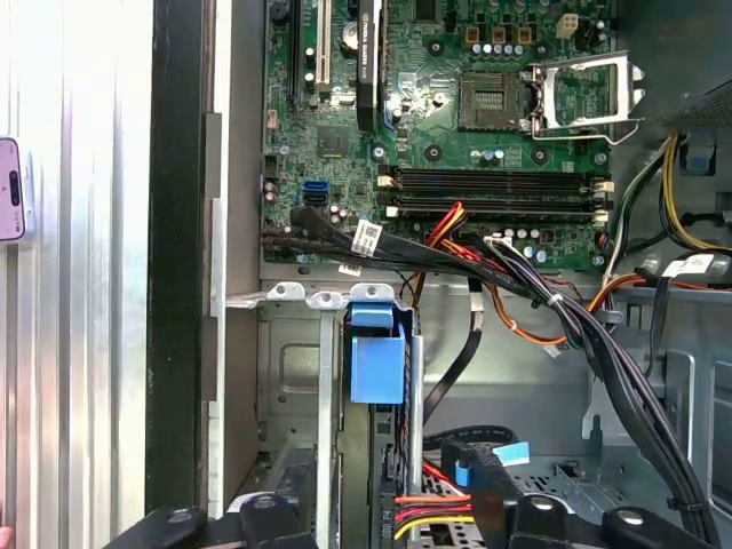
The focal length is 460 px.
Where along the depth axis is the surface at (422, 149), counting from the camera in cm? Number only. 31.9
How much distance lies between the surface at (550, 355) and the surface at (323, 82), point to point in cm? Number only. 25.3
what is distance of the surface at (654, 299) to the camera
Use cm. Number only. 25.6
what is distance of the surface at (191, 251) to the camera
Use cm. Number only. 16.3
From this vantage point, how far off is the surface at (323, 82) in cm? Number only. 30.5
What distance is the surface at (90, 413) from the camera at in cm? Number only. 33.9
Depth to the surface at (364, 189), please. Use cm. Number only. 31.9
